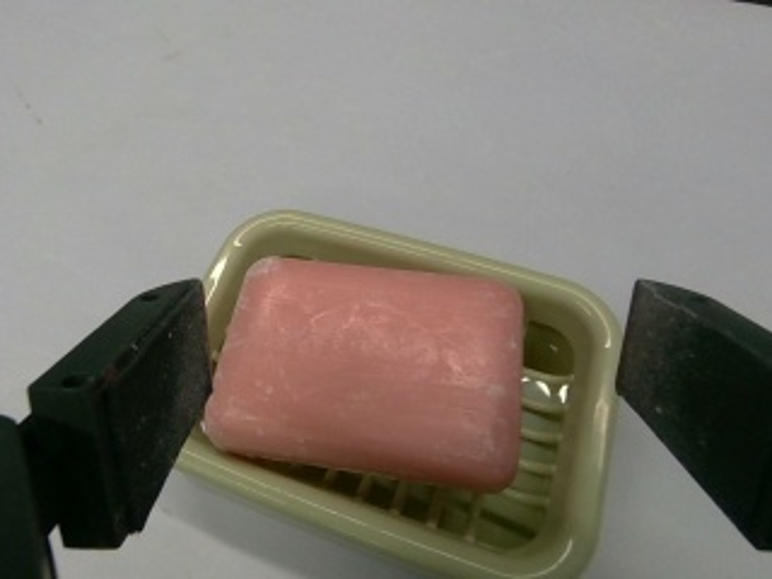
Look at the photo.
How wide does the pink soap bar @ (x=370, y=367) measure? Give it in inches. Around 2.0 in
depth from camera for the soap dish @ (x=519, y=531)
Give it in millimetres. Around 129 mm
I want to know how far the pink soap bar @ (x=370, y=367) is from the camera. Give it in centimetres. Around 12.8 cm
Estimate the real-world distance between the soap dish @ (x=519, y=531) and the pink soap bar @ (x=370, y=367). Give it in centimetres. Around 5.5 cm
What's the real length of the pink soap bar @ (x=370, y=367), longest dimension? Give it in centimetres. Around 7.6 cm
